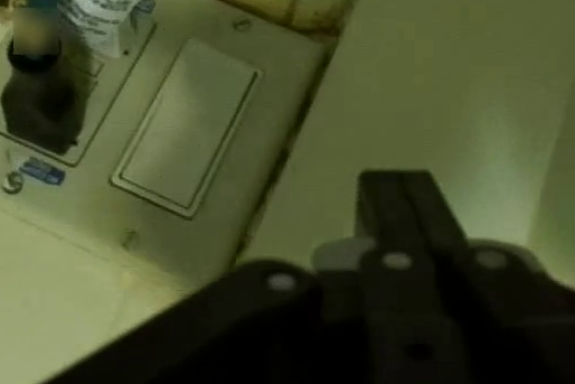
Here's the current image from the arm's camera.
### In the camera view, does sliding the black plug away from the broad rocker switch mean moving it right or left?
left

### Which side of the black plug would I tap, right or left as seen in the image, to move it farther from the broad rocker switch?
right

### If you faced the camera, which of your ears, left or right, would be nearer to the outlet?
right

